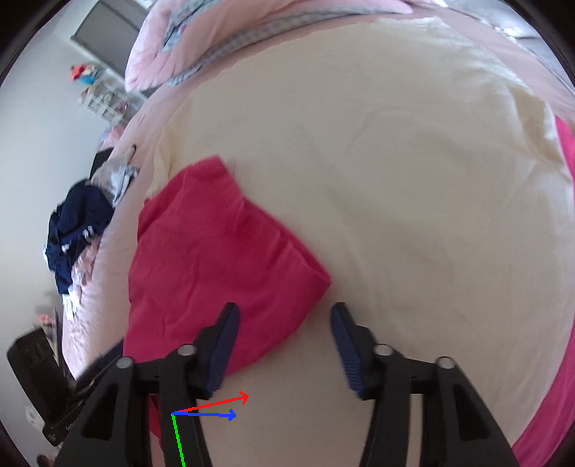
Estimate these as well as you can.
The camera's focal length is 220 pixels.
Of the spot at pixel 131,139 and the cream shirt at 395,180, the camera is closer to the cream shirt at 395,180.
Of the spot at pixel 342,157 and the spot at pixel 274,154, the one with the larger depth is the spot at pixel 274,154.
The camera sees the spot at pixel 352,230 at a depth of 13 cm.
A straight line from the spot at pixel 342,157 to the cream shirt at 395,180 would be 4 cm long.
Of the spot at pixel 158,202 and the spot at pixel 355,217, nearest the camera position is the spot at pixel 355,217.
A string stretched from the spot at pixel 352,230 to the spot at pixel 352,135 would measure 8 cm.
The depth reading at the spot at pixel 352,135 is 15 cm.
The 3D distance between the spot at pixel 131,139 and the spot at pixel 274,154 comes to 79 cm.
